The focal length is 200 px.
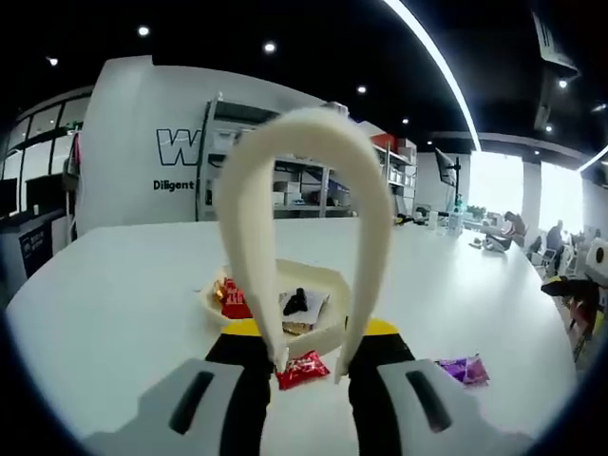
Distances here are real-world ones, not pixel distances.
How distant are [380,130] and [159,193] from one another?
174.17 inches

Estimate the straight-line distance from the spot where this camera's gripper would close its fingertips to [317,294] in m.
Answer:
0.129

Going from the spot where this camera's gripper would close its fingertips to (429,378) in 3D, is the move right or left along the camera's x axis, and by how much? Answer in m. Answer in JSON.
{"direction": "right", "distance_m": 0.043}

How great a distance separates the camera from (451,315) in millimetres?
227

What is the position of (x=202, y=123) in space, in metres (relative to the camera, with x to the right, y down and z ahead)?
(-1.273, -1.264, 1.934)

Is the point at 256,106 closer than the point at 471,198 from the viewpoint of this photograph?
Yes

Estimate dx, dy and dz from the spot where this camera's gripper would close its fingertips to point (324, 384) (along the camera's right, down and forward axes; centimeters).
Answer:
(1.6, 8.6, 1.1)

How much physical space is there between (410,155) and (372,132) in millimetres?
1119

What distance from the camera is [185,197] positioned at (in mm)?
2031

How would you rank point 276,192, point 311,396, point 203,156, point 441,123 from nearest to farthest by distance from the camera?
point 311,396 → point 203,156 → point 276,192 → point 441,123

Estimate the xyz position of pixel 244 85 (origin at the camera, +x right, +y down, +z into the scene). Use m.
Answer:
(-0.858, -1.907, 2.102)

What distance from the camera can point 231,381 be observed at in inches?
1.98

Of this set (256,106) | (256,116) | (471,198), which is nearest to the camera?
(256,106)

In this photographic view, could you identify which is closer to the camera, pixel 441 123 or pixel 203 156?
pixel 203 156

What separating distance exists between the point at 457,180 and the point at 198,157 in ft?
9.515

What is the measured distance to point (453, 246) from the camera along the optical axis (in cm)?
68.8

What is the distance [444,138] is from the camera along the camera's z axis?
13.645ft

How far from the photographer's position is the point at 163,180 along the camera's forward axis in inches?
71.23

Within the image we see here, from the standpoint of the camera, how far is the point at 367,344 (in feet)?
0.240

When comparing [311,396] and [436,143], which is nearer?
[311,396]

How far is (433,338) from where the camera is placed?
7.32 inches

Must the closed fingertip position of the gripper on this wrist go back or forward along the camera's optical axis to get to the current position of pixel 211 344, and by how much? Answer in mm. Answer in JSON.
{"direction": "forward", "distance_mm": 42}

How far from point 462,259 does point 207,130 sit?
6.543ft

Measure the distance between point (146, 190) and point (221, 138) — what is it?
107.9 centimetres

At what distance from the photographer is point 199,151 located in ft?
6.598

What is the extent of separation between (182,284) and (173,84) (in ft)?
8.564

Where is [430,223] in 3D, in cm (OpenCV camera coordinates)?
(78.8, -2.7, 112.2)
